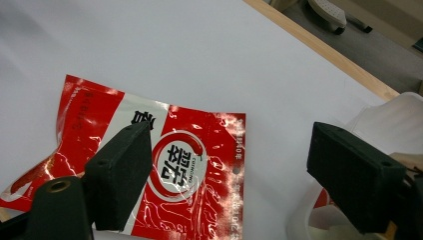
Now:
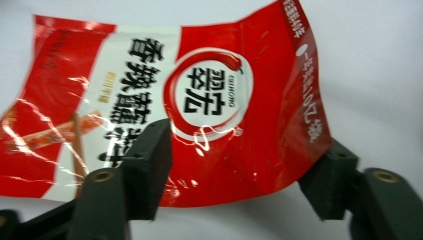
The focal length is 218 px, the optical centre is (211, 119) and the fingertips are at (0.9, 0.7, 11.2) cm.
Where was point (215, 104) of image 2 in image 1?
[181, 177]
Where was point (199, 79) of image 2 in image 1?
[174, 155]
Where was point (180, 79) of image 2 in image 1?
[162, 151]
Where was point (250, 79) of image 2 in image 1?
[205, 166]
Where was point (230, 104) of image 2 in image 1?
[189, 180]
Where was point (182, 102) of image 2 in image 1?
[160, 169]
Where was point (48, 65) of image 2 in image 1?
[76, 124]
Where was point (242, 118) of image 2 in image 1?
[194, 193]
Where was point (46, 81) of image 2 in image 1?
[74, 138]
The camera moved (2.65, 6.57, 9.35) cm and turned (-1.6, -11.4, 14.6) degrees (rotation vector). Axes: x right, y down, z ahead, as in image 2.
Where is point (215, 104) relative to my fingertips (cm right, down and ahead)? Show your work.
Same point in image 1: (181, 177)
Lens distortion: small
Without the rotation = (181, 177) rotated by (1.6, 11.4, -14.6) degrees = (239, 171)
Shift in y = 171 - 104 = 67 px
Pixels from centre = 171 - 119 = 52 px
Depth = (focal length * move down - pixels from centre * move ahead) / shift = (218 * 6.57 - 52 * 9.35) / 67 = (1432.26 - 486.2) / 67 = 946.06 / 67 = 14.1 cm
Right of the camera = (x - centre x) * depth / focal length = (215 - 211) * 14.1 / 218 = 0.3 cm
Down from the camera = (y - centre y) * depth / focal length = (104 - 119) * 14.1 / 218 = -1.0 cm
From the fingertips = (right, down, depth) - fingertips = (0.3, -1.0, 14.1) - (0.9, 0.7, 11.2) = (-0.6, -1.7, 2.9) cm
Would closing now pinch that exact spot? no
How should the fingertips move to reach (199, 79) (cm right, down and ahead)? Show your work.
Same point in image 1: (174, 155)
Lens distortion: small
Without the rotation = (174, 155) rotated by (1.6, 11.4, -14.6) degrees = (227, 151)
Shift in y = 151 - 79 = 72 px
Pixels from centre = 151 - 119 = 32 px
Depth = (focal length * move down - pixels from centre * move ahead) / shift = (218 * 6.57 - 32 * 9.35) / 72 = (1432.26 - 299.2) / 72 = 1133.06 / 72 = 15.7 cm
Right of the camera = (x - centre x) * depth / focal length = (199 - 211) * 15.7 / 218 = -0.9 cm
Down from the camera = (y - centre y) * depth / focal length = (79 - 119) * 15.7 / 218 = -2.9 cm
From the fingertips = (right, down, depth) - fingertips = (-0.9, -2.9, 15.7) - (0.9, 0.7, 11.2) = (-1.8, -3.6, 4.5) cm
Would closing now pinch that exact spot? no
